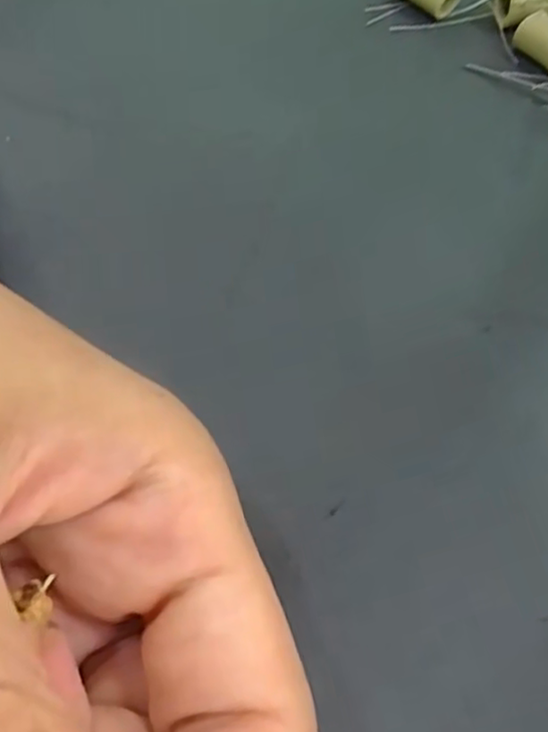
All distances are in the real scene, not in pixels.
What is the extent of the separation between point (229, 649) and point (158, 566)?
1.3 cm

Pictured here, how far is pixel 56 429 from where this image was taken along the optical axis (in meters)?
0.084

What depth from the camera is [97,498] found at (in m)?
0.086

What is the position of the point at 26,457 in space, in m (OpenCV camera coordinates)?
(-0.031, 0.012, 0.083)

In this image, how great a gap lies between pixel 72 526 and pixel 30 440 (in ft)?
0.044

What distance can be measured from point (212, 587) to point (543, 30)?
0.189 metres

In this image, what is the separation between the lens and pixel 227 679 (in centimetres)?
7.9

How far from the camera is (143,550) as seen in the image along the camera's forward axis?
0.085 meters

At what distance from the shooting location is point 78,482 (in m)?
0.085

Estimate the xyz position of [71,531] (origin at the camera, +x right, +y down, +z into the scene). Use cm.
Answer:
(-2.7, 2.2, 8.8)

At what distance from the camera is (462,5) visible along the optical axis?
0.687 feet

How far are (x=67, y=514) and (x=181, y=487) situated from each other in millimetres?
15

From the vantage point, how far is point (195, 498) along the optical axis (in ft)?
0.288

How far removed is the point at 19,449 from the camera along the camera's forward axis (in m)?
0.082

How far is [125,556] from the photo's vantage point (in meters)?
0.086

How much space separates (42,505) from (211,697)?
0.031 meters

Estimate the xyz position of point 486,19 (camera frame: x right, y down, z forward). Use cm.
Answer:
(7.0, -11.4, 20.9)
